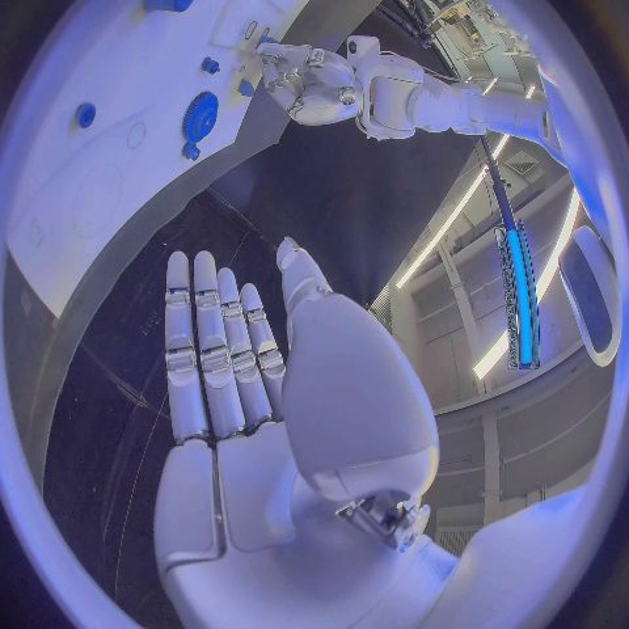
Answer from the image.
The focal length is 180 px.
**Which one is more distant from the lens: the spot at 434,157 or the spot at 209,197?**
the spot at 434,157

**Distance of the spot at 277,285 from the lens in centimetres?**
93.7cm

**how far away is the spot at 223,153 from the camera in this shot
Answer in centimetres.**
30.1cm

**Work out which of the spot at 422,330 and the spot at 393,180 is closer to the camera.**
the spot at 393,180

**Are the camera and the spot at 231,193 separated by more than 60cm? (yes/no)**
yes

